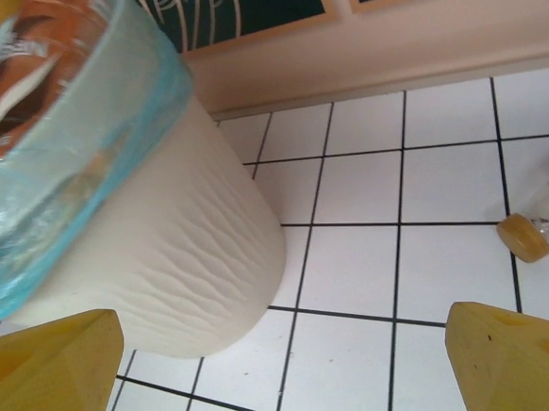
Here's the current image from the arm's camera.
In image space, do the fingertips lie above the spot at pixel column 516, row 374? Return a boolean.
true
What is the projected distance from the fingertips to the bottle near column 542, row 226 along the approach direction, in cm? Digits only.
18.7
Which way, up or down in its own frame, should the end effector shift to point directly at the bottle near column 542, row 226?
down
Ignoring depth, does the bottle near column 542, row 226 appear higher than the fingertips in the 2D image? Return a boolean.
true
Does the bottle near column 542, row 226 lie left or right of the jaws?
right
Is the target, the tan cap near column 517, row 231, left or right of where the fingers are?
right
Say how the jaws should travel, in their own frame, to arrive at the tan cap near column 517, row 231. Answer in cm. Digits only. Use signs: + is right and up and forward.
(19.8, -9.5, 18.9)
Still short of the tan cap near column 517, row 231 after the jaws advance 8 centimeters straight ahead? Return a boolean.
true
